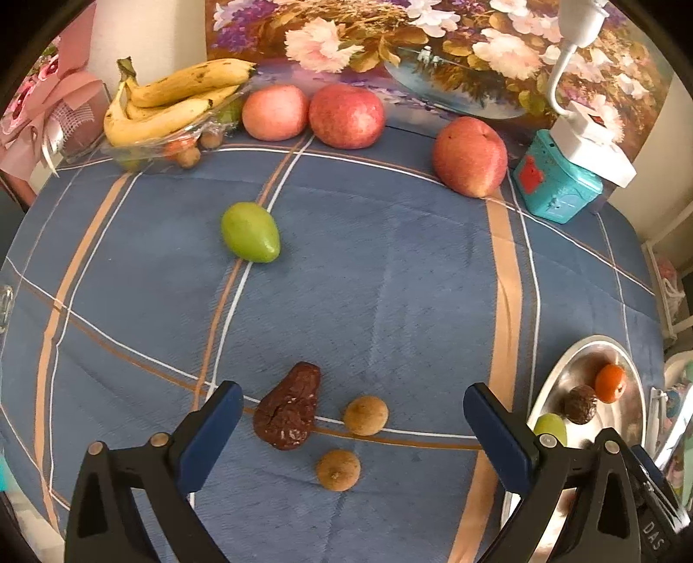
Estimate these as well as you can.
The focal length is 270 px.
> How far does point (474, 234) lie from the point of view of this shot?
0.211 m.
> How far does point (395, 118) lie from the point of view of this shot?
0.257 m.
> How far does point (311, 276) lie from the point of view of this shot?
0.188 m.
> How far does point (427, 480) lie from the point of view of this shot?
0.146 m.
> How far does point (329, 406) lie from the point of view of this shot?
0.160 m.
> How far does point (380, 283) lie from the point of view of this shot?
0.189 m.
